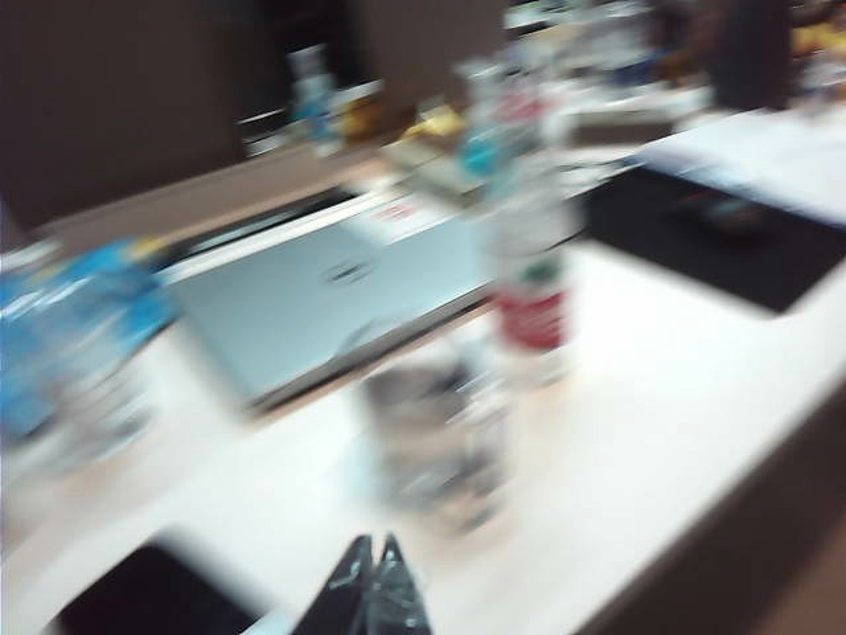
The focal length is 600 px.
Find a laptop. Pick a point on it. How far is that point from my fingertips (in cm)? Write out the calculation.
Where the fingertips would meet: pixel (375, 560), depth ≈ 9.5 cm
Laptop: pixel (286, 311), depth ≈ 54.5 cm
Forward = object depth - fingertip depth = 54.5 - 9.5 = 45.0 cm
Right of the fingertips ≈ -12.5 cm
Down from the fingertips ≈ -4.5 cm
Total distance = √(forward² + right² + down²) = √(45.0² + (-12.5)² + (-4.5)²) = 46.9 cm
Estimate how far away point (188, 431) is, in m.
0.460
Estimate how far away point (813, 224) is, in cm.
62.9
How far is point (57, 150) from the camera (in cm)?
67.5
